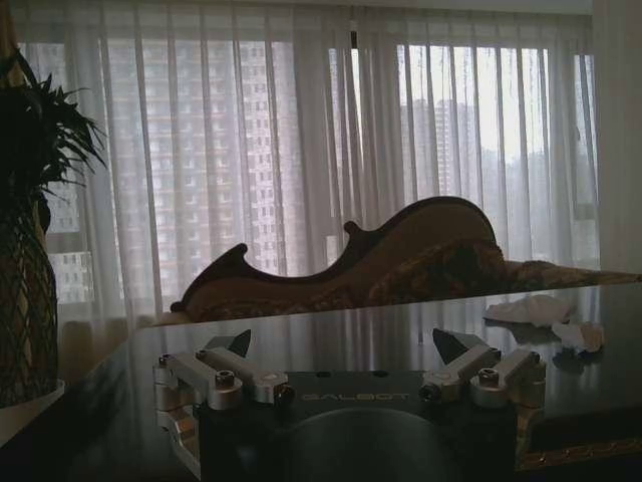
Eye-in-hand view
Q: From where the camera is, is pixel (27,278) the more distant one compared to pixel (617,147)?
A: no
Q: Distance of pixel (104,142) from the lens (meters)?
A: 2.33
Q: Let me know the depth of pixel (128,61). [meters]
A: 2.32
